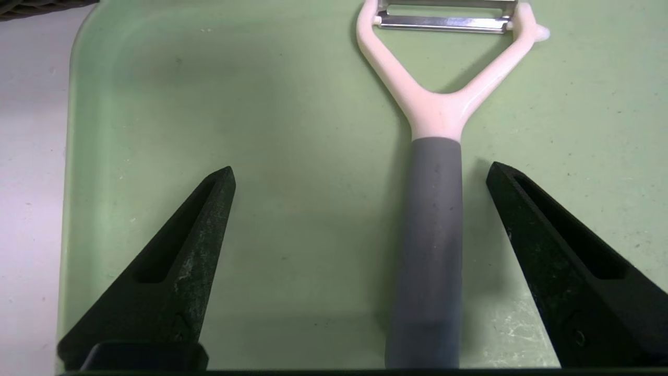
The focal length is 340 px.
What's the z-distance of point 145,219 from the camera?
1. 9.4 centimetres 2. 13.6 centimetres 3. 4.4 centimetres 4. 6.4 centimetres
2. 13.6 centimetres
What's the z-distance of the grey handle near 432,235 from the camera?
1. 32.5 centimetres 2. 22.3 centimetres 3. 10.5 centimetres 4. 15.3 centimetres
3. 10.5 centimetres
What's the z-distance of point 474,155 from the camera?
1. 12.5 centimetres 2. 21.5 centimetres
1. 12.5 centimetres
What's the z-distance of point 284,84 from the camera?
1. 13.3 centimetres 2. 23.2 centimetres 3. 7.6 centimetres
1. 13.3 centimetres
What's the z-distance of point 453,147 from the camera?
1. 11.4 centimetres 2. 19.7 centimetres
1. 11.4 centimetres
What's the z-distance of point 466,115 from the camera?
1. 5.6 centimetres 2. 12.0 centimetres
2. 12.0 centimetres
